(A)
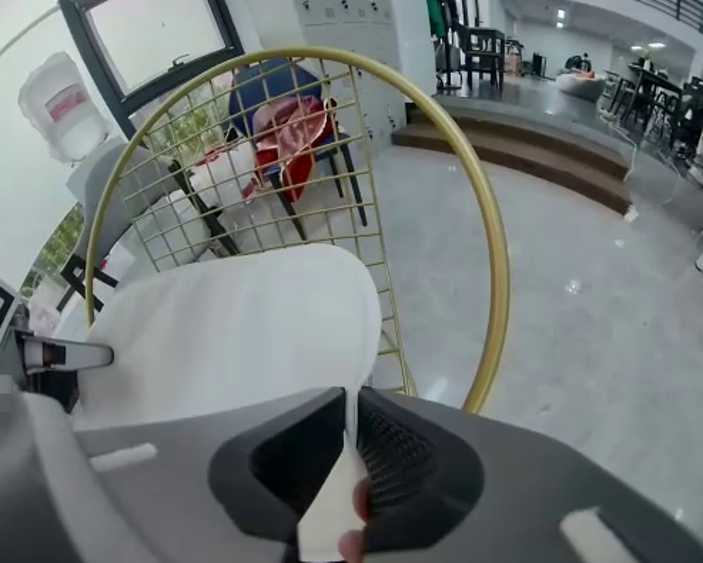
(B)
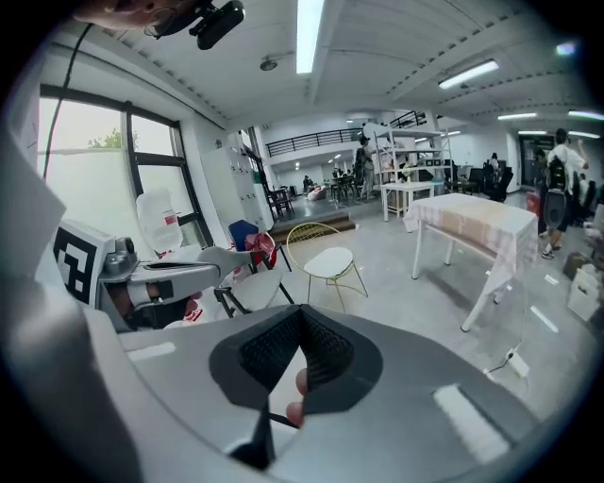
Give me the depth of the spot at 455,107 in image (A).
roughly 58.9 inches
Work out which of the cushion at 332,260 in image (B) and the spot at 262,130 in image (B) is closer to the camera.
the cushion at 332,260 in image (B)
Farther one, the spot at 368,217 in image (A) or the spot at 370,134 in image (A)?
the spot at 370,134 in image (A)
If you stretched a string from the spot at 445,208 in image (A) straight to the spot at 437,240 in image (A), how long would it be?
roughly 9.4 inches
